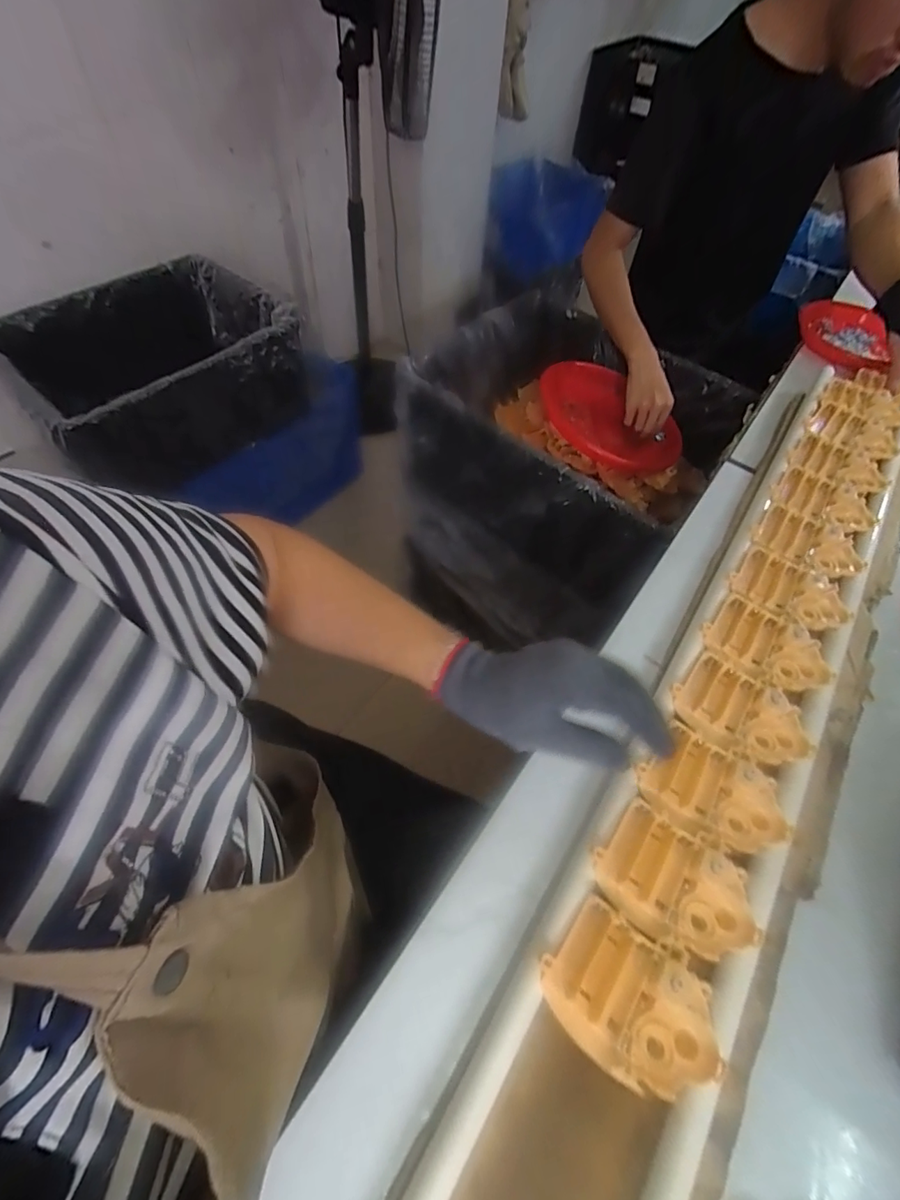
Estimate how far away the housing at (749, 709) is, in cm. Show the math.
Opposite edges: (675, 685), (806, 754)
Actual size ≈ 11.7 cm
Apparent size = √((806 − 675)² + (754 − 685)²) = 148 px
Focal length ≈ 480 px
Distance from the camera = focal length × actual size / apparent size = 480 × 11.7 / 148 = 37.9 cm
